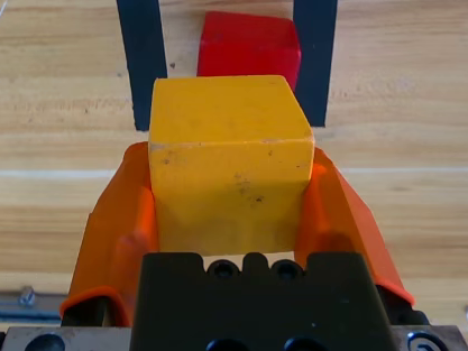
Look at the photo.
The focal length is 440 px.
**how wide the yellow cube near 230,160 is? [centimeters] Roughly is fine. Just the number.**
4

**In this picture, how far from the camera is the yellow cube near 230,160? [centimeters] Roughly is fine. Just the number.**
12

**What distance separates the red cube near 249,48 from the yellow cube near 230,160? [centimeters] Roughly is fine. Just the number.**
7

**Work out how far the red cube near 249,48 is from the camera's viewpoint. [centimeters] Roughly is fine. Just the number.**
17

